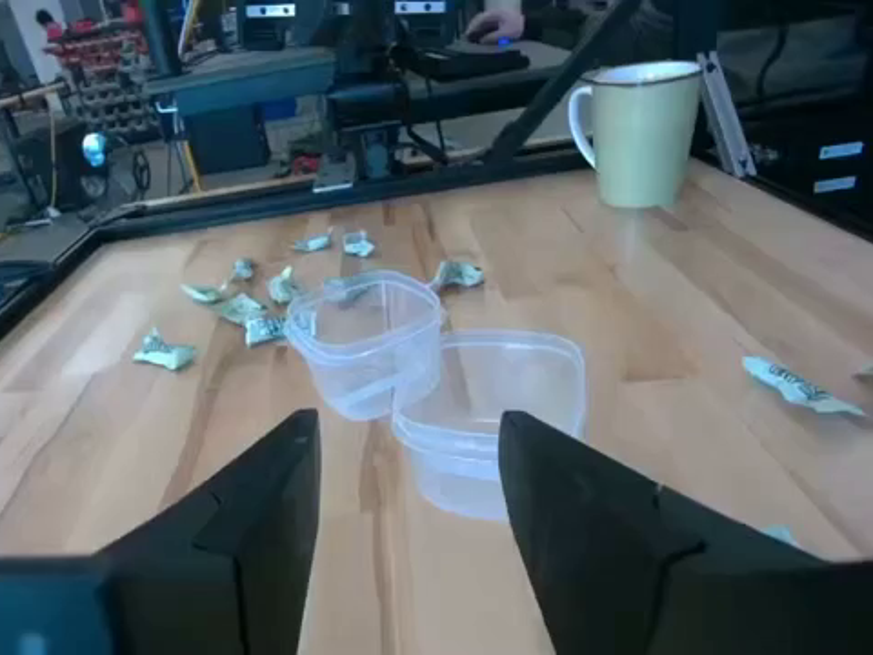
<question>If the photo were flipped vertically, which side would the stray wrapper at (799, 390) be on, right or left?</question>
<answer>right</answer>
<question>If the gripper ignored the item closer to the image's bottom edge, which of the mug or the stray wrapper would it pick?</question>
<answer>the mug</answer>
<question>If paint floods the photo upward from the bottom, does the stray wrapper stay clear of it longer than the mug?</question>
<answer>no</answer>
